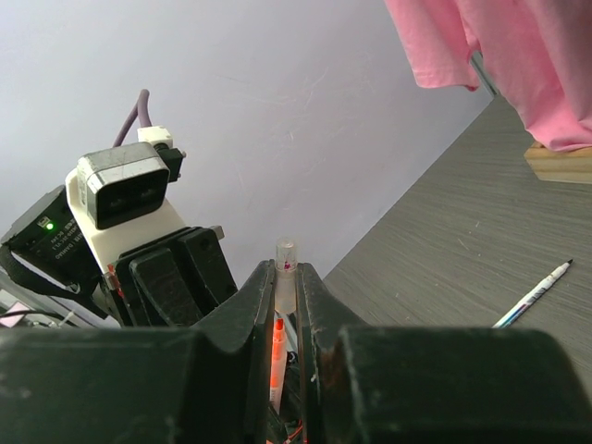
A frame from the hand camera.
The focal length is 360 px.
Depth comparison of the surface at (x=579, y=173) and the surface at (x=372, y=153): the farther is the surface at (x=372, y=153).
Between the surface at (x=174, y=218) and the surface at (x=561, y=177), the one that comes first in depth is the surface at (x=174, y=218).
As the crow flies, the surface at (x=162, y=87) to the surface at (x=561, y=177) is 676 millimetres.
